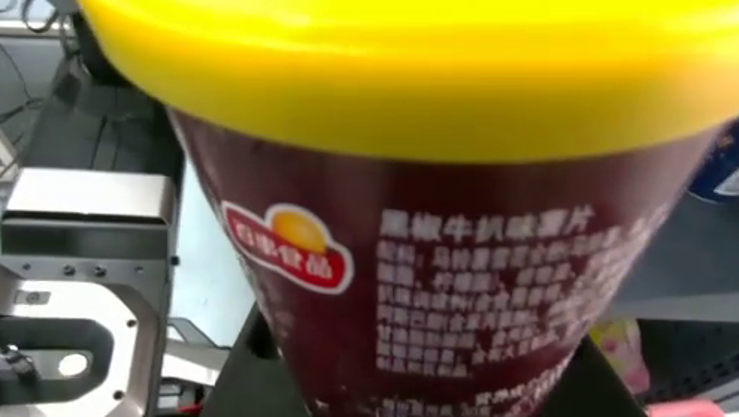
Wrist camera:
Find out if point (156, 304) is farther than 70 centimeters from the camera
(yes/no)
No.

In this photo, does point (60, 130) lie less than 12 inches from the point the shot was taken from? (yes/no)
No.

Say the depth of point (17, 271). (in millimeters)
The distance from the camera to point (17, 271) is 416 millimeters.

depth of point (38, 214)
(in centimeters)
From the viewpoint of this photo, point (38, 214) is 42.4 centimeters away.

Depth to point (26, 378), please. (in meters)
The estimated depth of point (26, 378) from the camera is 0.352 meters.

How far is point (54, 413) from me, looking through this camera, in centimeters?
Along the camera's viewing axis, point (54, 413) is 33.5 centimeters out.

